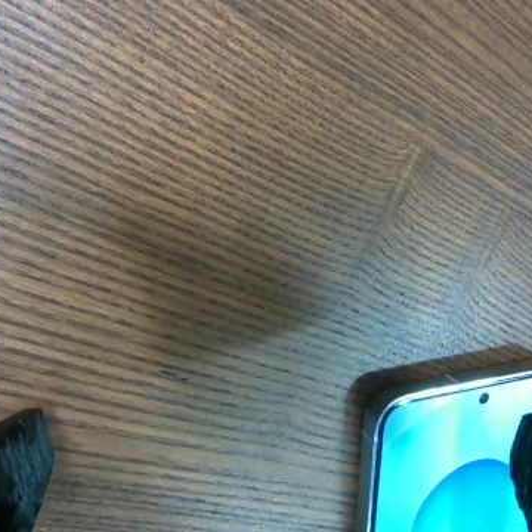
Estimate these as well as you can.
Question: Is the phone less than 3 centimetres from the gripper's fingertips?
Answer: no

